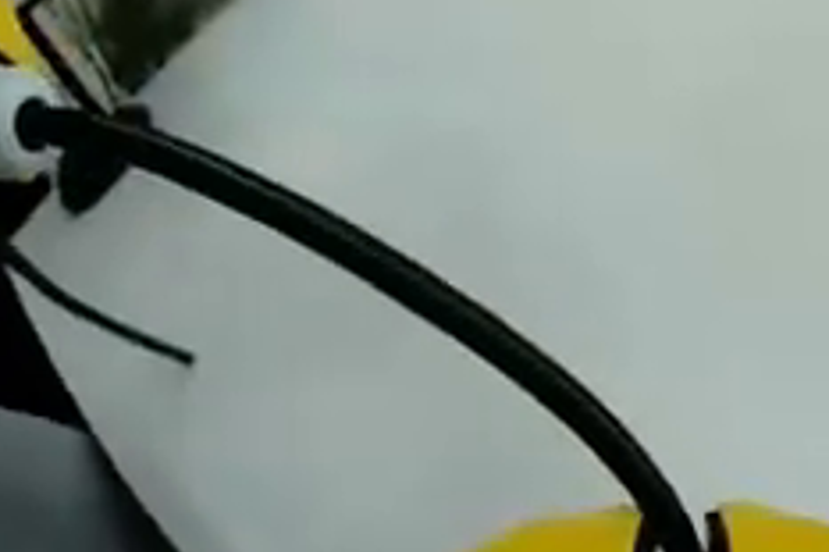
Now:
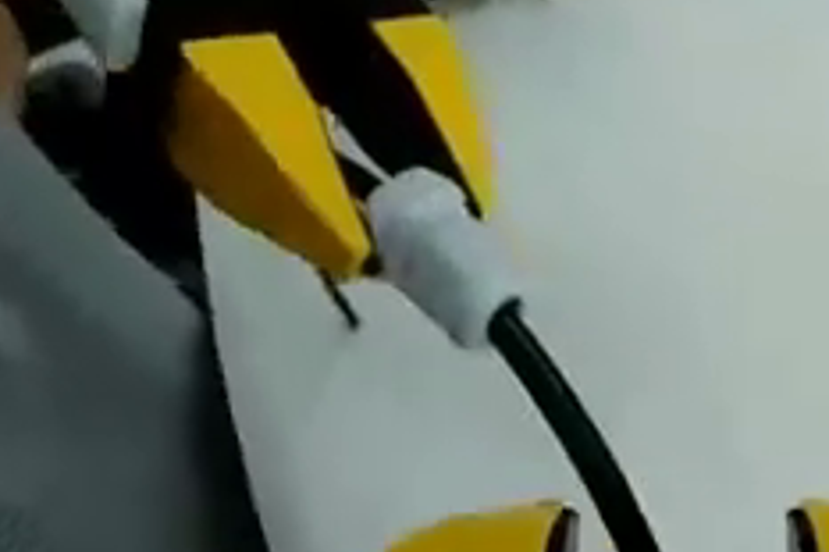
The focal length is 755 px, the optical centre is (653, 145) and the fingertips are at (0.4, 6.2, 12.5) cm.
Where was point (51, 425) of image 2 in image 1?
out of view
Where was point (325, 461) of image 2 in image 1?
[220, 486]
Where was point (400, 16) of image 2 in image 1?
out of view
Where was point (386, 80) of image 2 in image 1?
out of view
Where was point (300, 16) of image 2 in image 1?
out of view
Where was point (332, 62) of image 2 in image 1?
out of view
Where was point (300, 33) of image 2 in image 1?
out of view
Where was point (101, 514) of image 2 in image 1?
out of view
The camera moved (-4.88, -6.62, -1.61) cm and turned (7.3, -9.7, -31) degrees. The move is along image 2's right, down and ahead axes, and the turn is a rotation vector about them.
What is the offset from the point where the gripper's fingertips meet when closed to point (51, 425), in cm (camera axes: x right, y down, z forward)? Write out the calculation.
Same point in image 1: out of view, so can't triangulate
Estimated depth ≈ 19.5 cm
Right of the camera ≈ -22.0 cm
Down from the camera ≈ 10.2 cm
Offset = (right, down, depth) - fingertips = (-22.0, 10.2, 19.5) - (0.4, 6.2, 12.5) = (-22.4, 4.0, 7.0) cm
Between the fingers? no
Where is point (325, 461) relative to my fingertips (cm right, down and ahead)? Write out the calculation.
Same point in image 1: (220, 486)
Lens distortion: too large to triangulate
Estimated depth ≈ 28.4 cm
Right of the camera ≈ -14.2 cm
Down from the camera ≈ 13.6 cm
Offset = (right, down, depth) - fingertips = (-14.2, 13.6, 28.4) - (0.4, 6.2, 12.5) = (-14.6, 7.4, 15.9) cm
Between the fingers? no
